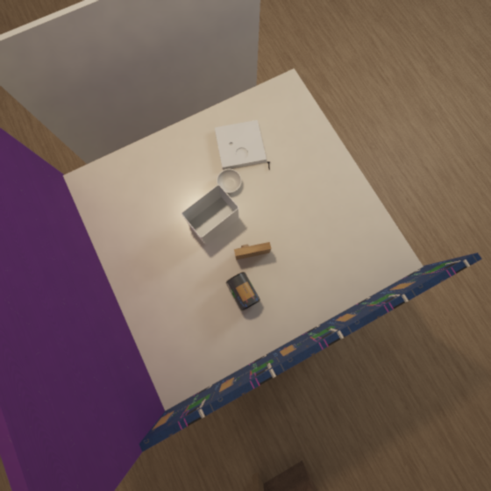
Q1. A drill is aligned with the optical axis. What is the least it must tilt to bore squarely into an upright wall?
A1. Approximately 78 deg

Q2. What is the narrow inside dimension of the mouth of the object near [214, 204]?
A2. Approximately 10 cm

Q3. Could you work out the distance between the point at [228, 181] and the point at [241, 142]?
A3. Approximately 15 cm

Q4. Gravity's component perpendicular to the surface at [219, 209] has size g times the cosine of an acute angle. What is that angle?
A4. Approximately 0 deg

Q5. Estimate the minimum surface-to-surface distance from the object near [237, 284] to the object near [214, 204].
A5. Approximately 15 cm

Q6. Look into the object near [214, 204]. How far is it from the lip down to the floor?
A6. Approximately 11 cm

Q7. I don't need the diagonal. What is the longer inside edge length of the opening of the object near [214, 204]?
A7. Approximately 15 cm

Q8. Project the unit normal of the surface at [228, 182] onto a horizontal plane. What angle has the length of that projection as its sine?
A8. Approximately 2 deg

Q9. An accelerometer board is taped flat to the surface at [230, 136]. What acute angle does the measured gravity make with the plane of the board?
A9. Approximately 90 deg

